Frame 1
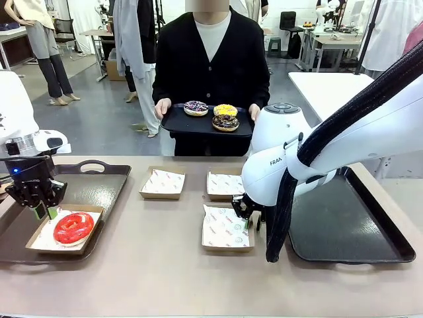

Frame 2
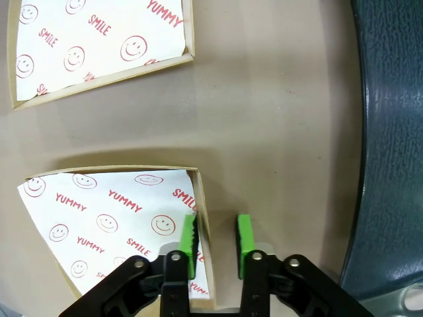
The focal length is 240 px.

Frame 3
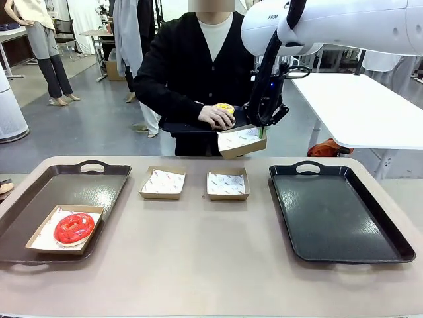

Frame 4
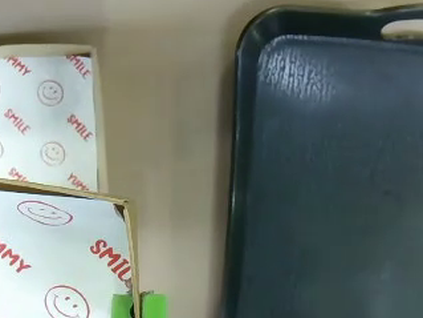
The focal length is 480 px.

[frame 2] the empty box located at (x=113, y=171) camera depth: 14.9 centimeters
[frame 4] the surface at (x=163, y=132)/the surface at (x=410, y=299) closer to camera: the surface at (x=163, y=132)
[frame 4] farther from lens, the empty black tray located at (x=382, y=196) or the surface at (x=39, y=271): the empty black tray located at (x=382, y=196)
